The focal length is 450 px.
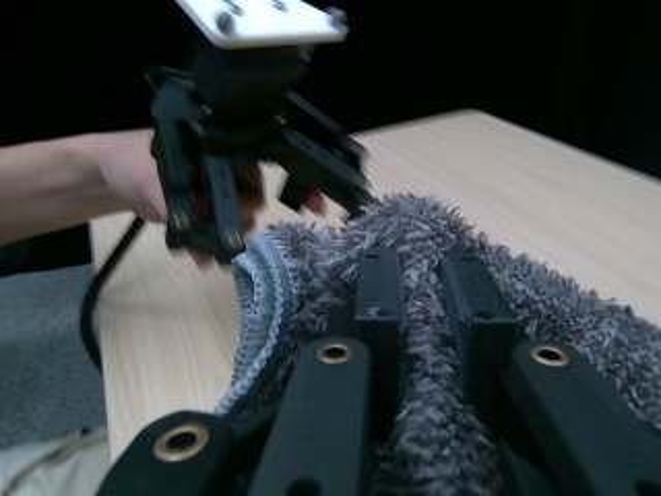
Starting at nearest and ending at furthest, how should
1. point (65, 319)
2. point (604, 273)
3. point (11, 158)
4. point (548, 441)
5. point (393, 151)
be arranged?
point (548, 441) → point (11, 158) → point (604, 273) → point (393, 151) → point (65, 319)

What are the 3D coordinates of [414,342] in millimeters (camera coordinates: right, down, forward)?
(16, 18, 84)

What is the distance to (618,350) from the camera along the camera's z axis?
8.7 cm

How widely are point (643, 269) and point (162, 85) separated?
15.69 inches

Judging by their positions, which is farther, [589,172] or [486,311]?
[589,172]

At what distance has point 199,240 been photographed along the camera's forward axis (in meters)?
0.196

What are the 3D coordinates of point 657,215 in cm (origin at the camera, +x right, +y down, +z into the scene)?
(34.4, -3.4, 44.0)

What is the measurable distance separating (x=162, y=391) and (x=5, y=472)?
0.551ft

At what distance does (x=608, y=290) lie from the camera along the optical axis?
35.1 cm

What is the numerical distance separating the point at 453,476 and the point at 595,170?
1.908ft

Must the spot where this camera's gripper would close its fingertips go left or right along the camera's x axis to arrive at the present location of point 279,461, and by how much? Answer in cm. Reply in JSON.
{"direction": "left", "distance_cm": 2.5}

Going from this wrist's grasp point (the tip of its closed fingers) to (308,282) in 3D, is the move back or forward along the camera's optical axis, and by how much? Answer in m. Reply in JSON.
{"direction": "back", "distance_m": 0.017}

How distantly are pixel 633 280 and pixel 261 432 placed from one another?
397 millimetres

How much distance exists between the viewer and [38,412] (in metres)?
1.176

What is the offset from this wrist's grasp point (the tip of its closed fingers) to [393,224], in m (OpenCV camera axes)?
(-0.002, -0.013, 0.006)

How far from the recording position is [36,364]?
4.314 ft

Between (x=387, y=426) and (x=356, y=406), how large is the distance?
2.0 centimetres

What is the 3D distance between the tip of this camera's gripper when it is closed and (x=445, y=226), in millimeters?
22

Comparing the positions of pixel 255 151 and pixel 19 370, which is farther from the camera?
pixel 19 370

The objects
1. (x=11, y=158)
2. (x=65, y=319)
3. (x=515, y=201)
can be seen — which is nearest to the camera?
(x=11, y=158)

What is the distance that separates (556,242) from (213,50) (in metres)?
0.355

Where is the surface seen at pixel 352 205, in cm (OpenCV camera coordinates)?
(1.2, -2.2, 23.7)

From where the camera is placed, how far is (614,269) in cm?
37.4

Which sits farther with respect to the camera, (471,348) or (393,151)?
(393,151)

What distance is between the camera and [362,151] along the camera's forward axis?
247mm

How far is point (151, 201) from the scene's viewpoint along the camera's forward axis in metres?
0.285

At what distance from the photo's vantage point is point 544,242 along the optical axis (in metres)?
0.417
